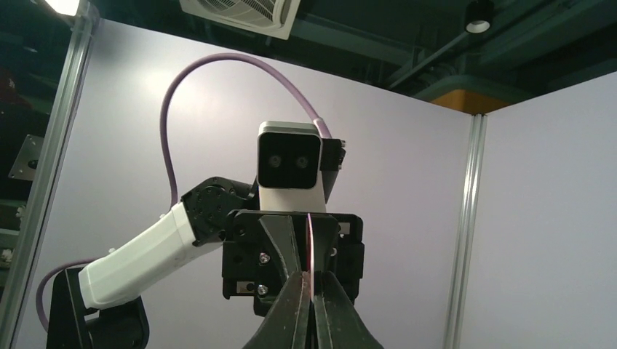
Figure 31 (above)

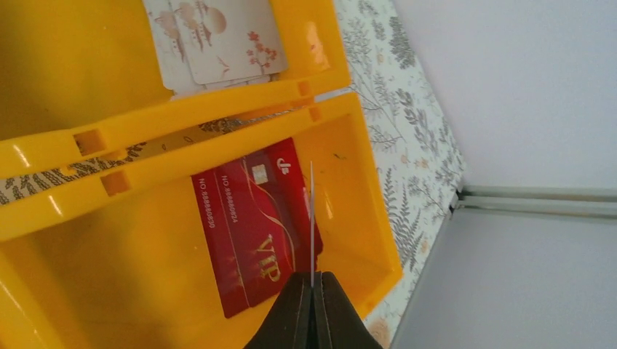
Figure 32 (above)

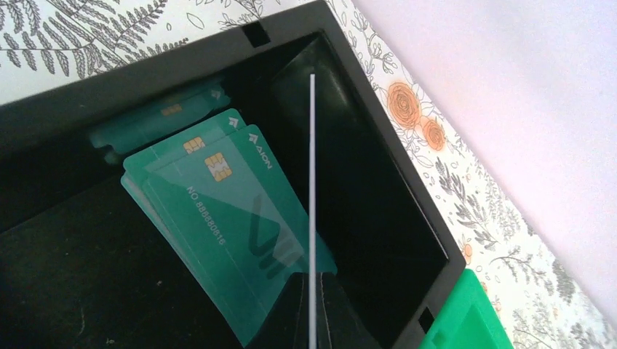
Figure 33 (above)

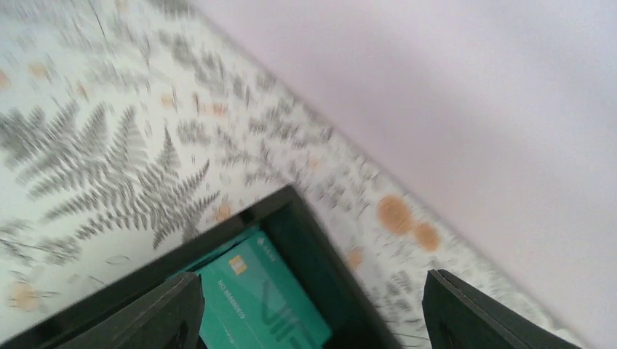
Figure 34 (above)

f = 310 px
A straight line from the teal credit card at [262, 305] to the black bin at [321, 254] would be 59 mm long.
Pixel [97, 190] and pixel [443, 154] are 271 mm apart.
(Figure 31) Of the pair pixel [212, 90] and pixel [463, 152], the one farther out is pixel [463, 152].
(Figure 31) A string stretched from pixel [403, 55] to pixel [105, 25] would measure 2156 mm.
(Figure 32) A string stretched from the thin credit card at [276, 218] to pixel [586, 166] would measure 363 mm.
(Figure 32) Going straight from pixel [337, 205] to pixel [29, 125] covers 160 mm.
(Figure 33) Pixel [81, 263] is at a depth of 124 mm.
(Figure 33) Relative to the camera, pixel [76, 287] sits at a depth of 122 mm.
